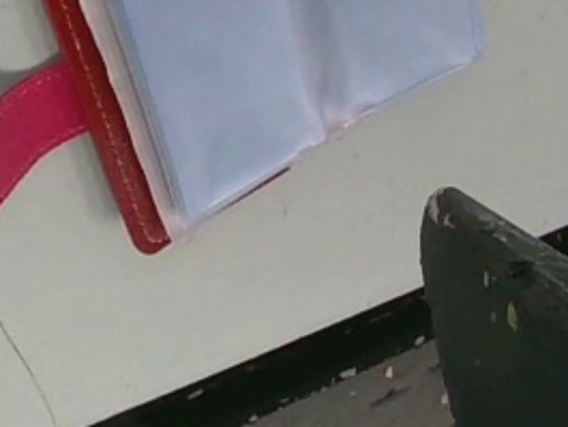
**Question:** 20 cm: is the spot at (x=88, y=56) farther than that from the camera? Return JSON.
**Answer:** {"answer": true}

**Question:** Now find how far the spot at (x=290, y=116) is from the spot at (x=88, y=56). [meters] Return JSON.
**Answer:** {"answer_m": 0.071}

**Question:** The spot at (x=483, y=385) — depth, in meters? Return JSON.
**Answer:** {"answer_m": 0.123}

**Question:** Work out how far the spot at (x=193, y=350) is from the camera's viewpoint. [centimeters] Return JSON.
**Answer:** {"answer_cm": 30.6}

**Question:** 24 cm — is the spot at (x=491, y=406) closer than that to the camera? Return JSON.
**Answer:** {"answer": true}

